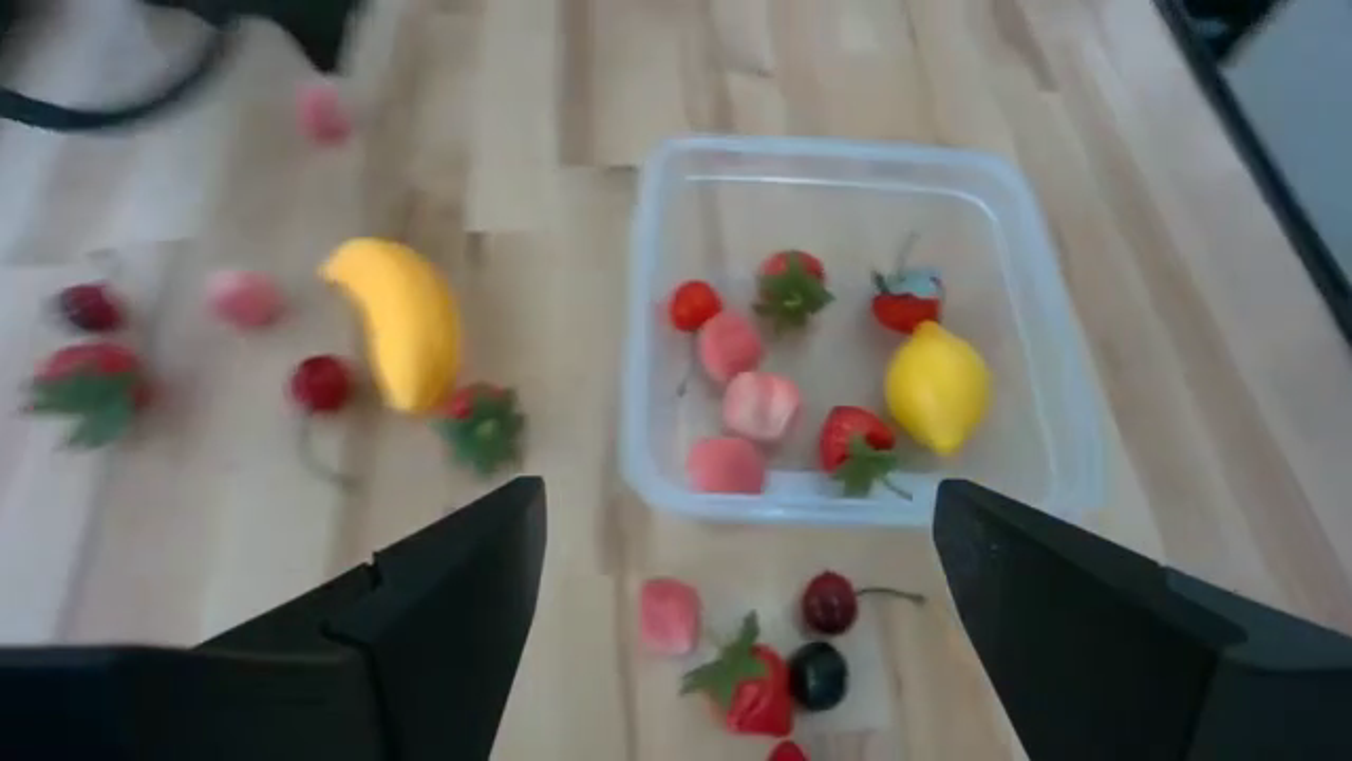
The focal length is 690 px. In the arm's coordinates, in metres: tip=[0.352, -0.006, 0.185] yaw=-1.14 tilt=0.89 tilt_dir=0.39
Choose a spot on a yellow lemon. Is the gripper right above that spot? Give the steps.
Yellow lemon: at (941, 385)
Going straight down, the gripper lands at: (691, 676)
Offset right in the image ≈ 0.101 m
Offset up in the image ≈ 0.105 m
Image right, in the arm's axes = (cos(yaw), sin(yaw)) = (cos(-1.14), sin(-1.14)) = (0.418, -0.909)
Image up, in the arm's axes = (-sin(yaw), cos(yaw)) = (0.909, 0.418)
Move = offset right · image right + offset up · image up = 0.101 · (0.418, -0.909) + 0.105 · (0.909, 0.418) = (0.138, -0.048) m
Target = tip + move = (0.352, -0.006) + (0.138, -0.048) = (0.490, -0.054) m
Distance to move = √(0.138² + (-0.048)²) = 0.146 m
Lined up (within 0.02 m)? 0.146 ≥ 0.02, so no
